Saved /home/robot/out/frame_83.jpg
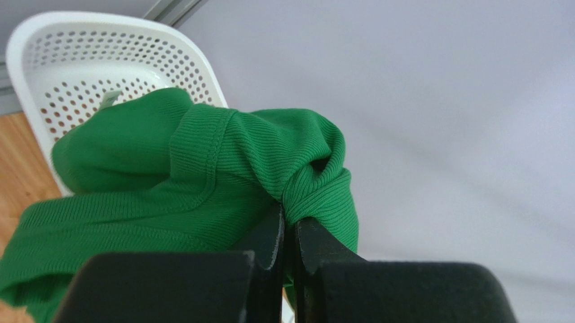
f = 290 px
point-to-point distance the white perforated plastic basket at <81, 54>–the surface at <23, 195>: 175 mm
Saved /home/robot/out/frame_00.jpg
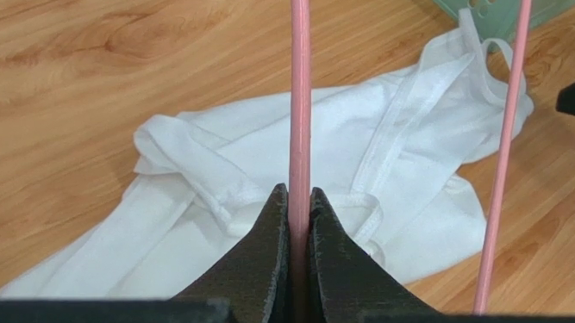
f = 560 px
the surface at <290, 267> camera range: 95 mm
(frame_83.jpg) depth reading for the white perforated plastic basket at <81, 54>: 350 mm
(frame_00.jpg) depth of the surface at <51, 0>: 415 mm
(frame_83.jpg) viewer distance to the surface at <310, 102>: 404 mm
